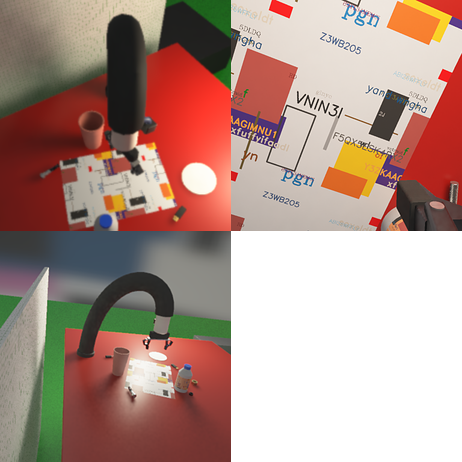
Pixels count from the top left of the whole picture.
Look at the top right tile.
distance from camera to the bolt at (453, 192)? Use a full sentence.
Looking through the camera, the bolt at (453, 192) is about 255 mm away.
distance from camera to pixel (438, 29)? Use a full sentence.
Looking through the camera, pixel (438, 29) is about 226 mm away.
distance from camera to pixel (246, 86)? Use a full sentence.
Looking through the camera, pixel (246, 86) is about 216 mm away.
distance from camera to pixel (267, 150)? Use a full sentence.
Looking through the camera, pixel (267, 150) is about 232 mm away.
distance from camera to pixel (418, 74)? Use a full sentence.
Looking through the camera, pixel (418, 74) is about 233 mm away.
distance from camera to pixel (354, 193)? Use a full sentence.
Looking through the camera, pixel (354, 193) is about 253 mm away.
